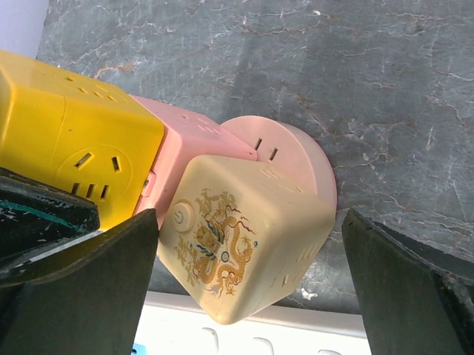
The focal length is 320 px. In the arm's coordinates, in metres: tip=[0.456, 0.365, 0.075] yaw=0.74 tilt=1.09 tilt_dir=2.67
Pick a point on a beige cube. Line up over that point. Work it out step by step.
Beige cube: pixel (244, 237)
Spot straight below the gripper: (249, 214)
Offset right in the picture ≈ 0.015 m
Offset up in the picture ≈ -0.008 m
Picture right, in the arm's axes = (cos(yaw), sin(yaw)) = (cos(0.74), sin(0.74)) = (0.738, 0.674)
Picture up, in the arm's axes = (-sin(yaw), cos(yaw)) = (-0.674, 0.738)
Move = offset right × picture right + offset up × picture up = 0.015 × (0.738, 0.674) + (-0.008) × (-0.674, 0.738) = (0.016, 0.004) m
Target = tip + move = (0.456, 0.365) + (0.016, 0.004) = (0.472, 0.369) m
Distance to move = √(0.016² + 0.004²) = 0.016 m
Lined up before moving (within 0.02 m)? 0.016 < 0.02, so yes
